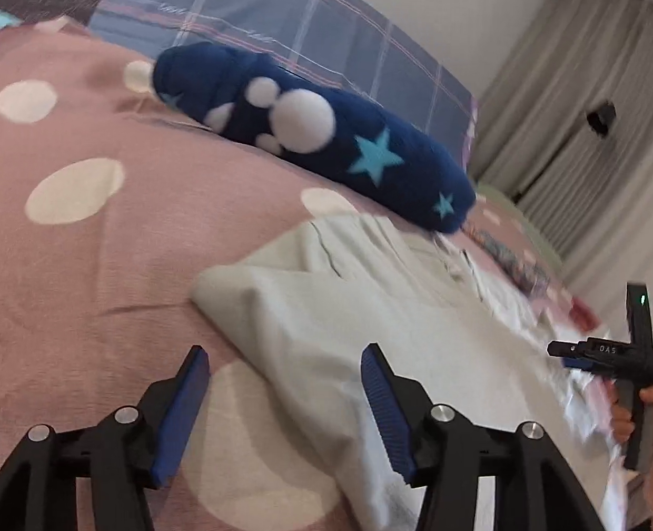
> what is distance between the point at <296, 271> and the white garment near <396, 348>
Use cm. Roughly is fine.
7
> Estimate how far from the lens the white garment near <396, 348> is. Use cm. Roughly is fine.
16
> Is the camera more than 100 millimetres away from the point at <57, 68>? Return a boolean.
True
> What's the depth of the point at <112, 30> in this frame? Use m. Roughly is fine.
0.47
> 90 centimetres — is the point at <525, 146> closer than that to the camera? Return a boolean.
False
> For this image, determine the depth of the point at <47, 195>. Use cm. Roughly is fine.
14
